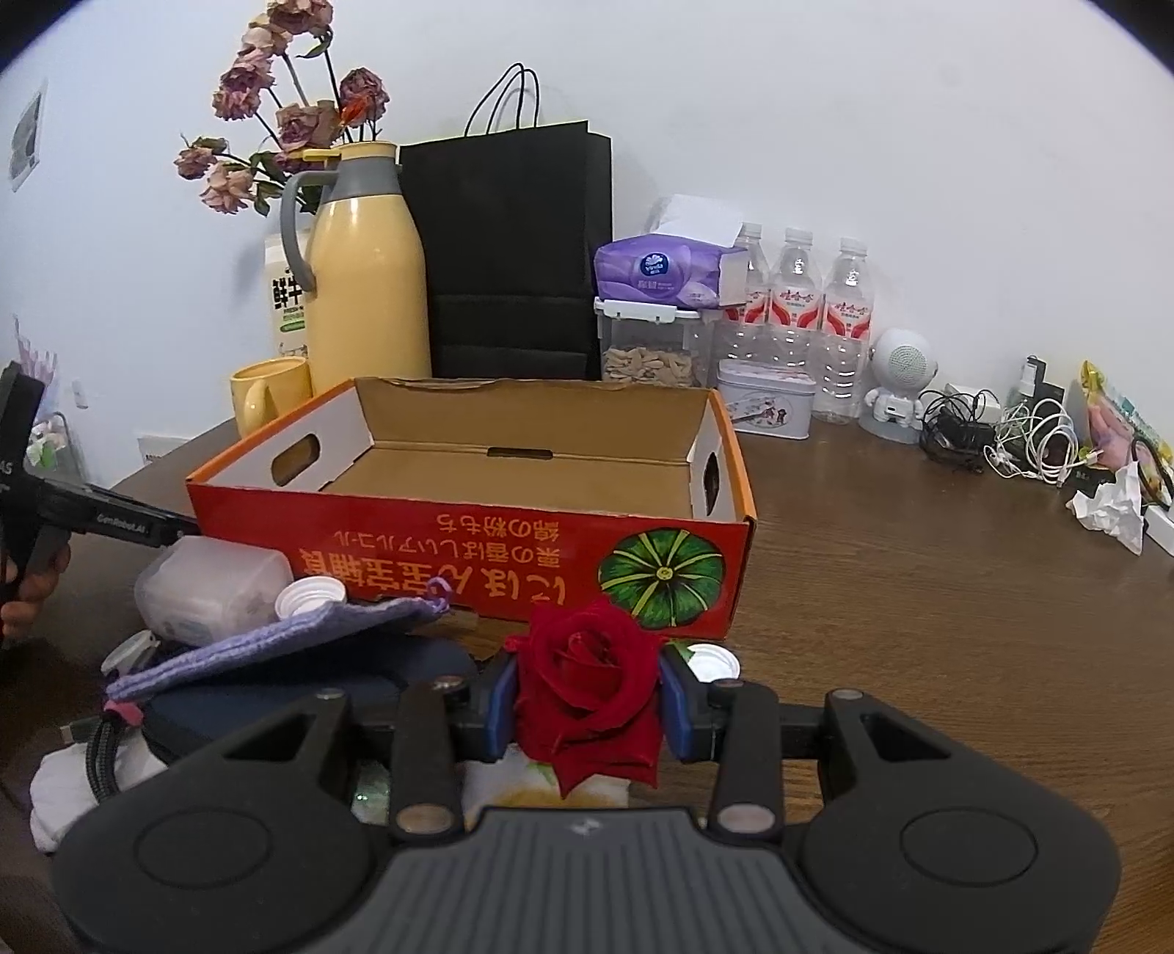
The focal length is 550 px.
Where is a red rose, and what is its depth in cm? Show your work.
Position in the image: (588, 674)
Opposite edges: (579, 611), (598, 773)
Size in the image = sqrt((598 - 579)**2 + (773 - 611)**2) = 163 px
Actual size ~ 3.8 cm
Depth = focal length * actual size / size in the image = 550 * 3.8 / 163 = 12.8 cm
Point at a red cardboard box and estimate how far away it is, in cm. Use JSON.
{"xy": [523, 492], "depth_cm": 41.6}
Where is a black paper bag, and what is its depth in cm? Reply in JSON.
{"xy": [511, 213], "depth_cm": 52.5}
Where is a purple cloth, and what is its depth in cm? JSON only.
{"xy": [332, 621], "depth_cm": 12.8}
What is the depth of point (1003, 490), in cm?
45.8
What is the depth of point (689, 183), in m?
0.550
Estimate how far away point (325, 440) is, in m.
0.416
